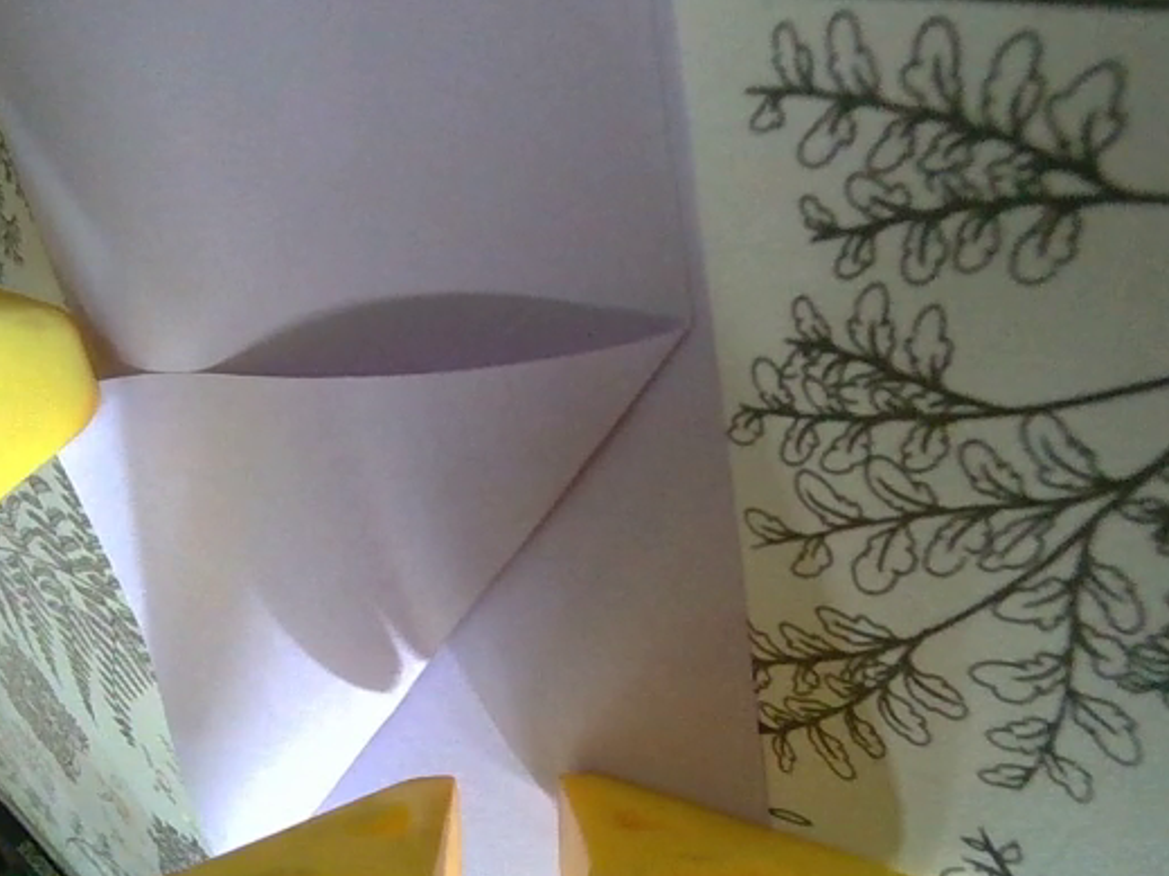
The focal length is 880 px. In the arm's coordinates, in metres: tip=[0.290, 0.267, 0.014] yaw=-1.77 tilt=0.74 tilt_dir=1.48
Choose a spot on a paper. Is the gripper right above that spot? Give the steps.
Paper: at (363, 212)
Going straight down, the gripper lands at: (533, 799)
Offset right in the picture ≈ -0.018 m
Offset up in the picture ≈ 0.060 m
Picture right, in the arm's axes = (cos(yaw), sin(yaw)) = (cos(-1.77), sin(-1.77)) = (-0.198, -0.980)
Picture up, in the arm's axes = (-sin(yaw), cos(yaw)) = (0.980, -0.198)
Move = offset right × picture right + offset up × picture up = -0.018 × (-0.198, -0.980) + 0.060 × (0.980, -0.198) = (0.062, 0.006) m
New position = tip + move = (0.290, 0.267) + (0.062, 0.006) = (0.352, 0.273) m
Length of the move = √(0.062² + 0.006²) = 0.062 m
Lined up (within 0.02 m)? 0.062 ≥ 0.02, so no
